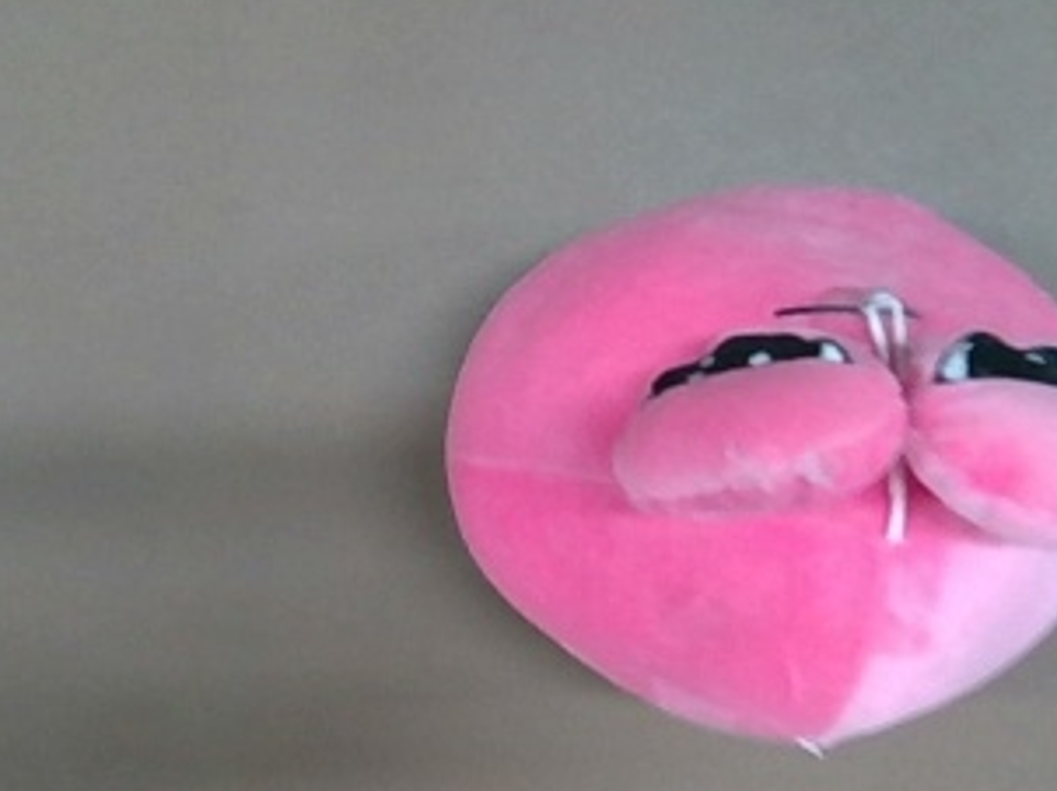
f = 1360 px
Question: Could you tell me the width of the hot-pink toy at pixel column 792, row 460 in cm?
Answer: 16.3

